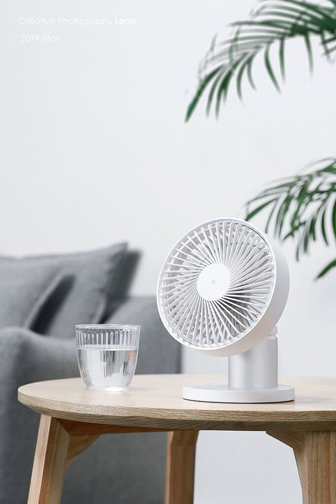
1. Could you tell me how far apart the fan hub cap seen at (x=213, y=281) and the clear drinking glass seen at (x=107, y=355) really are?
About 0.20 metres.
2. Could you tell me how far apart the white plastic fan housing seen at (x=222, y=287) and the round fan base seen at (x=237, y=394) really are?
About 0.14 metres.
3. Could you tell me how far apart the point at (x=329, y=419) and the point at (x=237, y=285) really are?
About 0.21 metres.
4. Could you tell me how far apart the point at (x=258, y=138) and the point at (x=291, y=77) really are?
About 0.14 metres.
